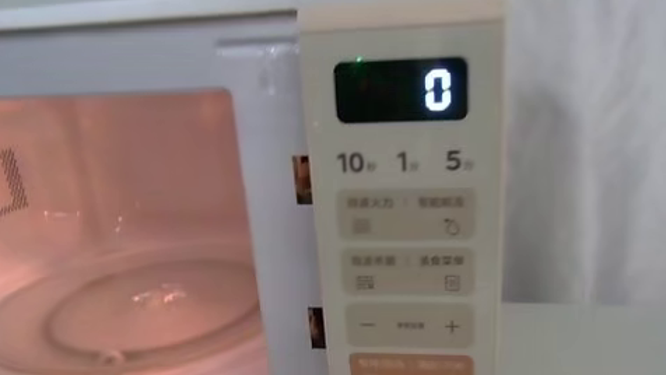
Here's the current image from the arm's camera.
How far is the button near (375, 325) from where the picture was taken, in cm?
Looks like 25.4 centimetres.
